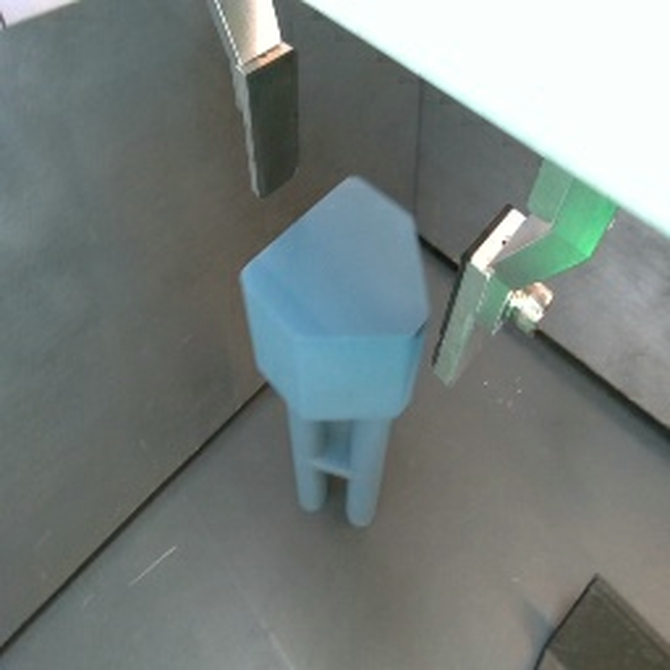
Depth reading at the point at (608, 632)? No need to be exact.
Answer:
Approx. 8 inches
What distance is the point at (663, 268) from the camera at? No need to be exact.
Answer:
Approx. 11 inches
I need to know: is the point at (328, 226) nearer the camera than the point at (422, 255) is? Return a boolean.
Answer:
True
